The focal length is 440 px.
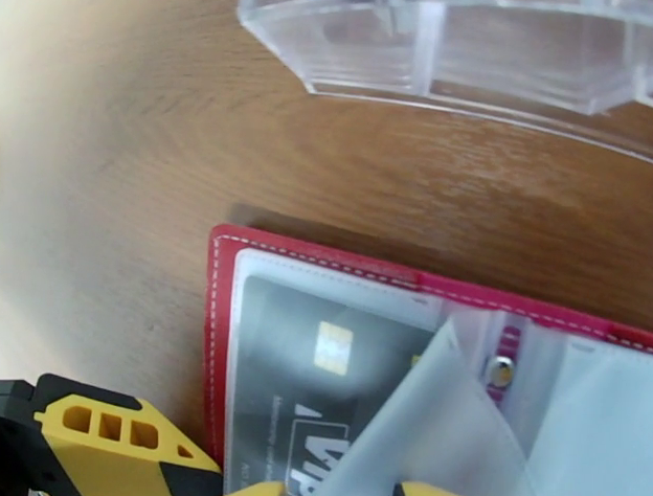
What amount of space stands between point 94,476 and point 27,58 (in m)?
0.251

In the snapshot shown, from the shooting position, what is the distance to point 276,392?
0.113 m

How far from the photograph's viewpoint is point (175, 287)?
0.457 feet

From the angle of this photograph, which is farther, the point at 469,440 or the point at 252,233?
the point at 252,233

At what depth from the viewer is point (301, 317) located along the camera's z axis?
10.8 cm

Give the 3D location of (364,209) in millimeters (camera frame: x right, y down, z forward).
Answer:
(9, -9, 103)

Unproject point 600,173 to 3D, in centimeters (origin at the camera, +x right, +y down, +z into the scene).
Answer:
(5.5, -1.6, 7.5)

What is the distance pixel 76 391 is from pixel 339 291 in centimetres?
9.7

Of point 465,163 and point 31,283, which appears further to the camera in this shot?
point 31,283

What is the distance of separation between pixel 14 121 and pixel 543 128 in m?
0.294

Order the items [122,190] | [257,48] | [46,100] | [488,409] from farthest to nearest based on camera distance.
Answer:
[46,100], [122,190], [257,48], [488,409]

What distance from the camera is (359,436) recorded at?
0.323 ft

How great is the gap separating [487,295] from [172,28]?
5.21 inches

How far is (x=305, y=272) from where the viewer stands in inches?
4.18

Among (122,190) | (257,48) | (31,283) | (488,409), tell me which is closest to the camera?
(488,409)

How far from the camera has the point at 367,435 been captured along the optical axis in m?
0.096

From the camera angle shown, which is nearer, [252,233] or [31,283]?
[252,233]

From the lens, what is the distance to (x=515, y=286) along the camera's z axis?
3.40 inches

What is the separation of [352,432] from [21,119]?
26.0cm

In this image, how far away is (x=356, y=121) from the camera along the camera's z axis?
0.334ft

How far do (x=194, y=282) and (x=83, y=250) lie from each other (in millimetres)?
76

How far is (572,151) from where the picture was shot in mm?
78

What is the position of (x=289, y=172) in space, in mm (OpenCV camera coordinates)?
(-10, -19, 113)
